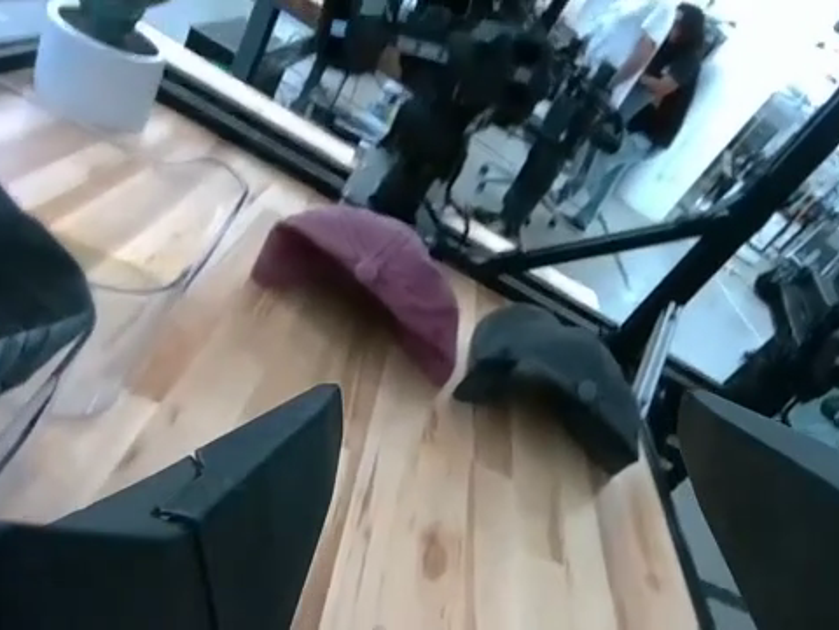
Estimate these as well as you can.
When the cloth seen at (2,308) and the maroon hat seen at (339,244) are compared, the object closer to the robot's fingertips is the cloth.
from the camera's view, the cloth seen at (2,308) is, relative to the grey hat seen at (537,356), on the left.
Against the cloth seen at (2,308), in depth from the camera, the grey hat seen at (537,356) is farther.
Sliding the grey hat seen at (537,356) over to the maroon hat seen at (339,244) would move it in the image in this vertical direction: up.
